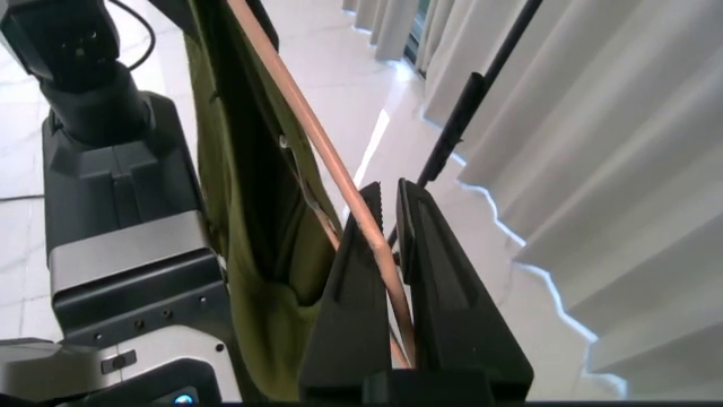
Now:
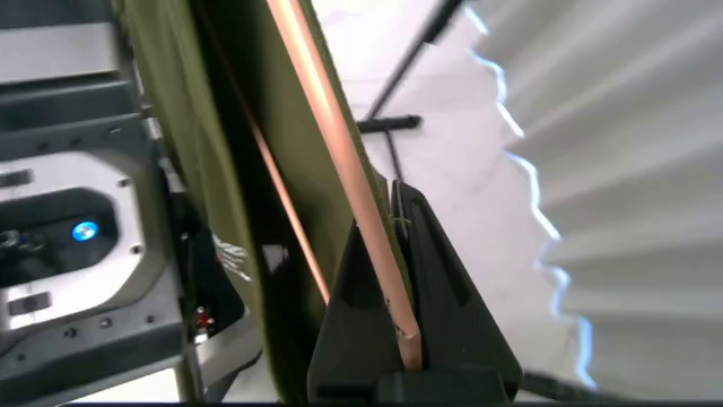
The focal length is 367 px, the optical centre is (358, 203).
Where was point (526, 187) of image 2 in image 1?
[546, 293]
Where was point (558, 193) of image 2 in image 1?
[580, 294]
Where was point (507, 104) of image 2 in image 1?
[502, 220]
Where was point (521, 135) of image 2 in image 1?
[524, 244]
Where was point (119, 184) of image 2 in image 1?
[214, 350]
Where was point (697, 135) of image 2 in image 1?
[686, 215]
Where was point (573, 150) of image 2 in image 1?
[578, 250]
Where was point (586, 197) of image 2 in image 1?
[609, 292]
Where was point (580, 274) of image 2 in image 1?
[636, 375]
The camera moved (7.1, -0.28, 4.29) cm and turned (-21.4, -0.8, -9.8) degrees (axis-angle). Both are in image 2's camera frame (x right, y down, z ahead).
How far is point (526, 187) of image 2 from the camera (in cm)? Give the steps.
In image 1: (546, 293)
Lens distortion: small
With the camera's turn undone = (546, 293) rotated by (21.4, 0.8, 9.8) degrees = (540, 185)
Parallax in x = 540 - 526 = 14 px
Pixels from centre = 540 - 358 = 182 px
Depth = (focal length * move right - pixels from centre * move ahead) / parallax = (367 * 7.1 - 182 * 4.29) / 14 = (2605.7 - 780.78) / 14 = 1824.92 / 14 = 130.4 cm
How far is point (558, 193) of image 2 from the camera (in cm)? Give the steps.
In image 1: (580, 294)
Lens distortion: small
With the camera's turn undone = (580, 294) rotated by (21.4, 0.8, 9.8) degrees = (572, 191)
Parallax in x = 572 - 558 = 14 px
Pixels from centre = 572 - 358 = 214 px
Depth = (focal length * move right - pixels from centre * move ahead) / parallax = (367 * 7.1 - 214 * 4.29) / 14 = (2605.7 - 918.06) / 14 = 1687.64 / 14 = 120.5 cm
